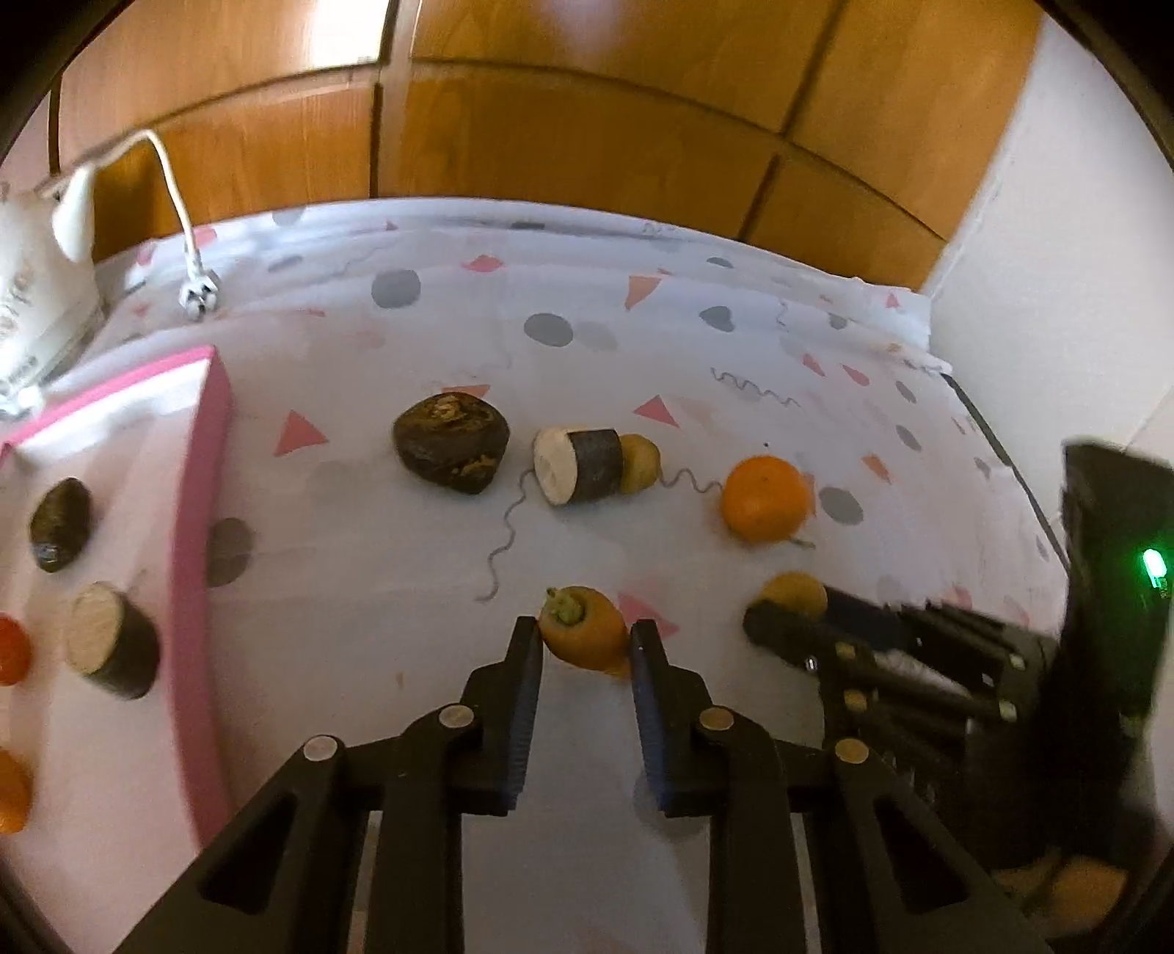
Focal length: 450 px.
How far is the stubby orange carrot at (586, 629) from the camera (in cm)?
11.8
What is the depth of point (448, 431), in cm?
16.5
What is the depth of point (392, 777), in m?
0.060
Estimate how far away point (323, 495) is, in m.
0.158
